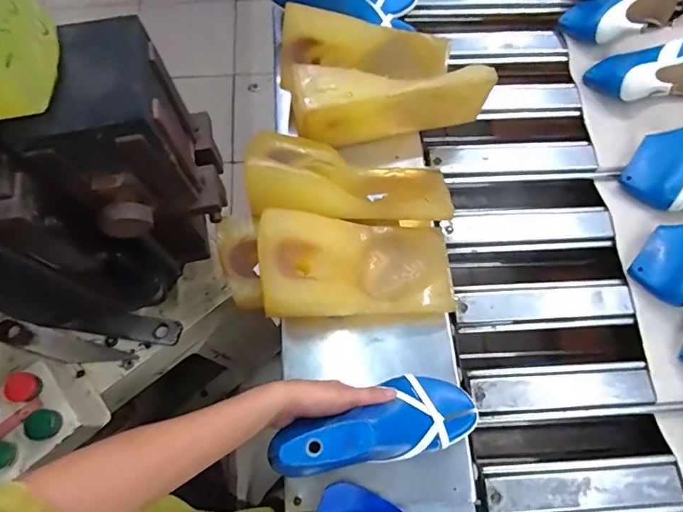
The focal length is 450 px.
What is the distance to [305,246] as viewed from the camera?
58.9 centimetres

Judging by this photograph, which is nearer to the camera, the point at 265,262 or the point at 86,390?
the point at 265,262

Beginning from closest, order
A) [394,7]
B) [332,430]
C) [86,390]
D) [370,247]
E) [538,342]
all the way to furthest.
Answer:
[332,430], [370,247], [86,390], [394,7], [538,342]

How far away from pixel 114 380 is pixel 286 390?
1.181 ft

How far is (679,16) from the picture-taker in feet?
2.836

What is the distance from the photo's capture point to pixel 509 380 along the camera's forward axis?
648 millimetres

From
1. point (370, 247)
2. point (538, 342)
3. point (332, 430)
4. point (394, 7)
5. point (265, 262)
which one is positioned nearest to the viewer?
point (332, 430)

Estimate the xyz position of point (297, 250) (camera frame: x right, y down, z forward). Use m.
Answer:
(-0.057, -0.007, 0.583)

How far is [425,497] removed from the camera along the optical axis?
0.581 metres

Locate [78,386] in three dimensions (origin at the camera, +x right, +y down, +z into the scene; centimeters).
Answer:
(-40.0, 19.9, 70.2)

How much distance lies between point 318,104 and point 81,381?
55.1 cm

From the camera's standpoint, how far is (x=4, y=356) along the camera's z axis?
71.0cm

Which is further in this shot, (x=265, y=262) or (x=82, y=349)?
(x=82, y=349)

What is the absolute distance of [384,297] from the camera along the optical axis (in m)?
0.618

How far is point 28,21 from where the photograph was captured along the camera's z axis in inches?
14.25

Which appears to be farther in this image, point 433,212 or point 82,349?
point 82,349

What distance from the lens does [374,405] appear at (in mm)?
528

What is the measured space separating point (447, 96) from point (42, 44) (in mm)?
510

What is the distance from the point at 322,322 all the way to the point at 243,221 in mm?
188

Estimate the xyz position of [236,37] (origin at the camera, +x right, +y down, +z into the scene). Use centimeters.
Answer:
(-43.3, -90.7, 188.1)

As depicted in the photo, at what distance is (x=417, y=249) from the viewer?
651 millimetres

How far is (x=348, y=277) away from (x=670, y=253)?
492 millimetres

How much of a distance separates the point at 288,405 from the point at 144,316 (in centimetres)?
36.0
